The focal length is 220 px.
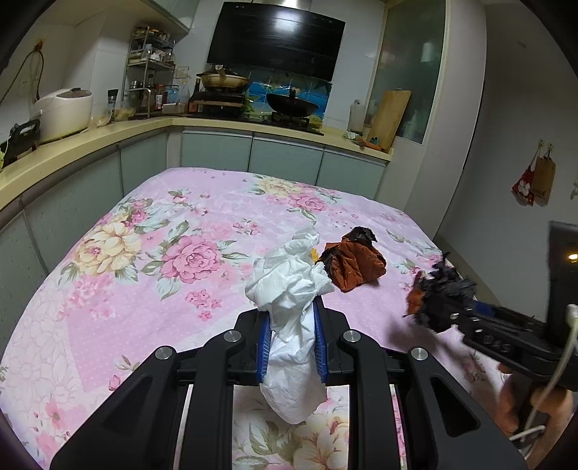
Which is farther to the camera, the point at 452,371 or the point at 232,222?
the point at 232,222

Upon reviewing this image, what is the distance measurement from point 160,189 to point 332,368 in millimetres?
415

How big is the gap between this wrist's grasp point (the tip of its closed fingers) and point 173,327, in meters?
0.118

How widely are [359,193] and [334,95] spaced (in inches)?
31.44

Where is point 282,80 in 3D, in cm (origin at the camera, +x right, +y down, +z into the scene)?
(-4.5, -111.2, 126.6)

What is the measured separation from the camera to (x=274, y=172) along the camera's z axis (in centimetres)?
109.6

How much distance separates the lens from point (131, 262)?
21.4 centimetres

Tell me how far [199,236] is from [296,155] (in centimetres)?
89.2

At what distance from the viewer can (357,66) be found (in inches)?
47.91

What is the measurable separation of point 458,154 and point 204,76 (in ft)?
4.665

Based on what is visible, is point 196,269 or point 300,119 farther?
point 300,119

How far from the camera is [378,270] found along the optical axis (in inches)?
10.22

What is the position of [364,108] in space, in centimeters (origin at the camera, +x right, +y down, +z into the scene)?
(55.3, -96.0, 135.9)

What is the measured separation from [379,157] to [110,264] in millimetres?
1234

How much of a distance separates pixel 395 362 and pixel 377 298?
0.679 feet

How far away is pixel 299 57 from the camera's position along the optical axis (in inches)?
43.13

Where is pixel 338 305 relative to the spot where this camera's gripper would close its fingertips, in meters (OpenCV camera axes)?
(0.056, 0.038, 0.106)

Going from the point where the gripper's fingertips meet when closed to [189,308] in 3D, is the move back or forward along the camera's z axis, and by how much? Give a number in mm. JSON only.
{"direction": "forward", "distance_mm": 60}

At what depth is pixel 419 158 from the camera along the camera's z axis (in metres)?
0.860

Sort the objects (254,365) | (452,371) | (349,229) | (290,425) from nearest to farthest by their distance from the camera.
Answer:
(254,365), (290,425), (452,371), (349,229)

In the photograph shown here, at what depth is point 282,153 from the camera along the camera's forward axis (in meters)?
1.045

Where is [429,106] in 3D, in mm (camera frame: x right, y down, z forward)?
(661, -627, 751)

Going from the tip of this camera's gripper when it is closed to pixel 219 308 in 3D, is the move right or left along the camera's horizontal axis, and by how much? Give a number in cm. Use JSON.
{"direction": "left", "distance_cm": 6.6}

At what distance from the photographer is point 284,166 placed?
108.1cm

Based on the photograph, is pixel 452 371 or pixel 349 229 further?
pixel 349 229

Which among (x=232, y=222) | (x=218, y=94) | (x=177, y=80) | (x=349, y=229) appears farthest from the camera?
(x=177, y=80)

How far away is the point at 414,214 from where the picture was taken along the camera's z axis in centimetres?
100.0
